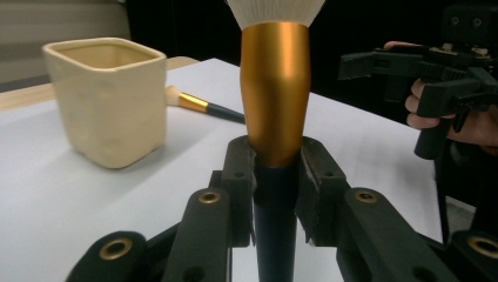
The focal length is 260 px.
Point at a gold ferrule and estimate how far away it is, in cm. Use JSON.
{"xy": [275, 73], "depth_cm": 7.1}
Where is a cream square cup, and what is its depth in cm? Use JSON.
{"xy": [106, 71], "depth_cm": 20.2}
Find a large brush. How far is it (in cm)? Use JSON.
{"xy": [274, 20], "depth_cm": 7.1}
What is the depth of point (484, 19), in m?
0.22
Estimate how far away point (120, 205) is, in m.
0.23
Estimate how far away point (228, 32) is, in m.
1.14
